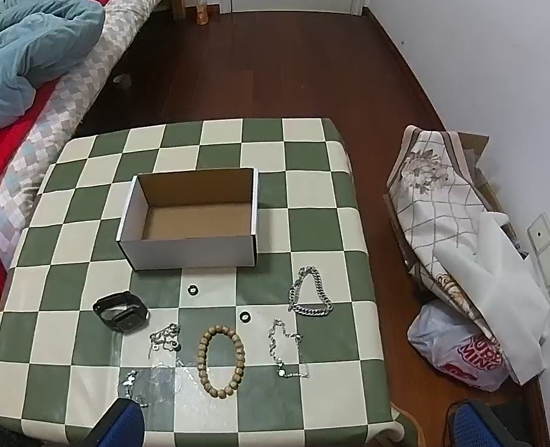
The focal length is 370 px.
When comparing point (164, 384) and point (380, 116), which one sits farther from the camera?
point (380, 116)

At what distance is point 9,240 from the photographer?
58.7 centimetres

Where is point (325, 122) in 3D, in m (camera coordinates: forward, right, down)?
(0.716, 0.096, -0.203)

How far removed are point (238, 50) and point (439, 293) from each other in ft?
5.39

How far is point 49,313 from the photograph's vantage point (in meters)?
0.46

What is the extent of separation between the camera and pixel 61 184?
622 mm

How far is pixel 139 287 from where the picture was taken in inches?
19.31

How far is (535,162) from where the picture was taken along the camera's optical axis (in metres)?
0.80

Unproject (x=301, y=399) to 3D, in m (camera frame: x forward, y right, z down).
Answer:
(0.398, 0.029, 0.205)

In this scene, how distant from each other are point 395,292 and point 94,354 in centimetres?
80.4

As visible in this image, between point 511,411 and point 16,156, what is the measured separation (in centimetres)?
133.5

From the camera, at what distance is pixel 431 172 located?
92.4 centimetres

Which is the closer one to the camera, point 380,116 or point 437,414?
point 437,414

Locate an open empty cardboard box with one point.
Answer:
[194,230]

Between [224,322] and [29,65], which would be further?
[29,65]

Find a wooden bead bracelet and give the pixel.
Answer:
(221,357)

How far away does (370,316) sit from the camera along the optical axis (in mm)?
466

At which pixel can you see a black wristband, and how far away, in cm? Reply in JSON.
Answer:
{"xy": [120, 313], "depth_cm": 44.3}

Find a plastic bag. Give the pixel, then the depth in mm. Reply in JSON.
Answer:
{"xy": [458, 348], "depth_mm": 737}

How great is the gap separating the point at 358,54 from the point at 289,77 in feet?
1.64

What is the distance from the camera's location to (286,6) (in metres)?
2.25
